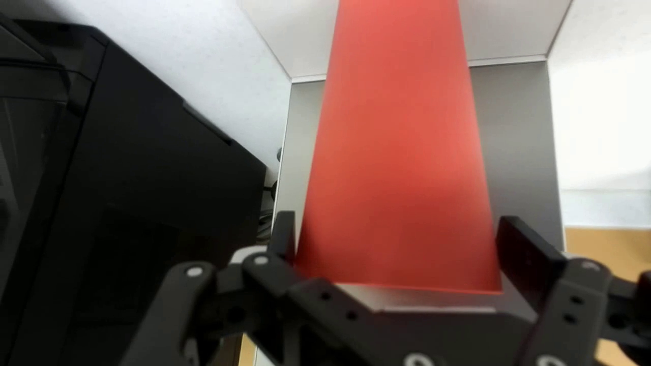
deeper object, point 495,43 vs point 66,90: Point 66,90
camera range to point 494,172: 229mm
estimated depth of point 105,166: 291mm
